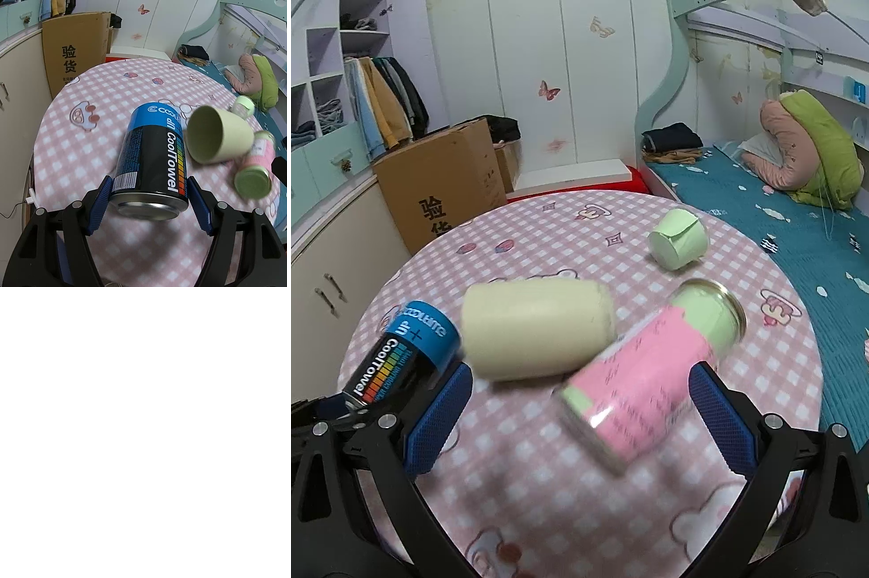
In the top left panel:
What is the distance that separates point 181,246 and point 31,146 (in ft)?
3.468

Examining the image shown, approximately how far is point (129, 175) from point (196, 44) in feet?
6.122

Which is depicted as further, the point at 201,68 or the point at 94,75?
the point at 201,68

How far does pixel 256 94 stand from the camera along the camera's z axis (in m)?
0.994

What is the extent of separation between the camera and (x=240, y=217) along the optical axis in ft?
0.191

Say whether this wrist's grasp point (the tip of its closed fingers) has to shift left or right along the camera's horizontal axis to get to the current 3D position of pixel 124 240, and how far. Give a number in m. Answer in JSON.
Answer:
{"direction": "left", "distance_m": 0.026}

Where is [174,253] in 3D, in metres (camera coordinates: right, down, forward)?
(0.034, 0.128, 0.117)

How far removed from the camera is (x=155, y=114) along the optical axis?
133 mm

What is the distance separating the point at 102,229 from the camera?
12.2 centimetres

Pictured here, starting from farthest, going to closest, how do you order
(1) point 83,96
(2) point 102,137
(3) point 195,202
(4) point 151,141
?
1. (1) point 83,96
2. (2) point 102,137
3. (4) point 151,141
4. (3) point 195,202

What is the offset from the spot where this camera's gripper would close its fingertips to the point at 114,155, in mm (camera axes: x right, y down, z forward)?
(-42, -19, 46)

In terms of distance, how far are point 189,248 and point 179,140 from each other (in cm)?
13.3

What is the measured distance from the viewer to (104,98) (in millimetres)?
236

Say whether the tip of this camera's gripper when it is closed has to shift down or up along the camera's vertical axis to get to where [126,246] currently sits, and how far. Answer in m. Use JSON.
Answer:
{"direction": "down", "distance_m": 0.076}

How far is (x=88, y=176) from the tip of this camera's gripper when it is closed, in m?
0.075

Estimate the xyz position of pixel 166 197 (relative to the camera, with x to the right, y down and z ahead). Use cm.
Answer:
(1.4, 3.5, 8.3)

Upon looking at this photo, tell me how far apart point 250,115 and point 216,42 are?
67.09 inches

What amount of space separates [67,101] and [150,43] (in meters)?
1.563

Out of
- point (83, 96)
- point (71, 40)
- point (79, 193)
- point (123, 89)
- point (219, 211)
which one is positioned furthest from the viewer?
point (71, 40)

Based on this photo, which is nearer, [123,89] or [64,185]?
[64,185]

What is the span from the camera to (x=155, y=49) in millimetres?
1374

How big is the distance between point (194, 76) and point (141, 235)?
43.6 centimetres

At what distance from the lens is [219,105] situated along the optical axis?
12.29 inches

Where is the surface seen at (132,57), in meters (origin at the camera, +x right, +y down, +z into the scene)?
(-0.115, -0.852, 1.159)

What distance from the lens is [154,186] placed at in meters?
0.085

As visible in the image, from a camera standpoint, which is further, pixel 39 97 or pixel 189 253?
pixel 39 97

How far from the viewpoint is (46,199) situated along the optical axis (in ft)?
0.402
